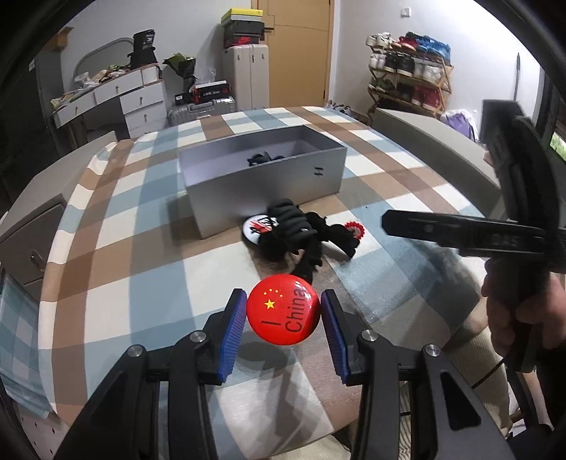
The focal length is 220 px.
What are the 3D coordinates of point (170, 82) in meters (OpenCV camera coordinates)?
(-0.988, -1.388, 1.333)

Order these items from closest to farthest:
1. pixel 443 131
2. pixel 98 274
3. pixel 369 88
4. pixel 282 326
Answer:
pixel 282 326, pixel 98 274, pixel 443 131, pixel 369 88

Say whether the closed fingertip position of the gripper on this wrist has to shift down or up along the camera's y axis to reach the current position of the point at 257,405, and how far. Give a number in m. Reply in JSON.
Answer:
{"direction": "down", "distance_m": 0.073}

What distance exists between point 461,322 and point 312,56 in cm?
258.3

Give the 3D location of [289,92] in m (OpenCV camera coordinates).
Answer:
(0.060, -1.605, 1.949)

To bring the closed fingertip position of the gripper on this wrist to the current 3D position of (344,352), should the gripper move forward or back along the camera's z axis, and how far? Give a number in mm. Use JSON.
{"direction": "back", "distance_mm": 59}

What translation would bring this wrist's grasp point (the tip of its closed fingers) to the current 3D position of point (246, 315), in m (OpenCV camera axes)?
(-0.020, 0.006, -0.016)

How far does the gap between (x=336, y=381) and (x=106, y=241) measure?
29.0 centimetres

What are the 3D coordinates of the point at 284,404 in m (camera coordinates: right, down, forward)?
(0.001, 0.107, 0.115)

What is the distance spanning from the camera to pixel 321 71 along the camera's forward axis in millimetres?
1855

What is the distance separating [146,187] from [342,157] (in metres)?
0.290

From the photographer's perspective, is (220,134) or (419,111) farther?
(419,111)

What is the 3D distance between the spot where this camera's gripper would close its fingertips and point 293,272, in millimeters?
50

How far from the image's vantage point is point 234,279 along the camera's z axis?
0.600 feet

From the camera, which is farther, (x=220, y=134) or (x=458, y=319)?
(x=220, y=134)

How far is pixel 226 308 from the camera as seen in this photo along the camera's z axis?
3.80 inches

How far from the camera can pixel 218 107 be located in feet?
3.954

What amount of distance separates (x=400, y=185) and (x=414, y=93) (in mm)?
1371

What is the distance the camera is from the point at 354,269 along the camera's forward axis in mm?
192

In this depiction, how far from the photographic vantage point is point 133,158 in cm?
37.3

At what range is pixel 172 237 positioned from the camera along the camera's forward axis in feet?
0.706

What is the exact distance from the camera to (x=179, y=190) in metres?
0.276

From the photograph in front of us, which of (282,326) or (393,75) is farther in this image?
(393,75)

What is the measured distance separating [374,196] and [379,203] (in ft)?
0.049

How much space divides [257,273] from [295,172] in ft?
0.354

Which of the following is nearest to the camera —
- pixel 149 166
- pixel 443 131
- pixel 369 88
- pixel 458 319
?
pixel 458 319

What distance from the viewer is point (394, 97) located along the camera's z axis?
1188 millimetres
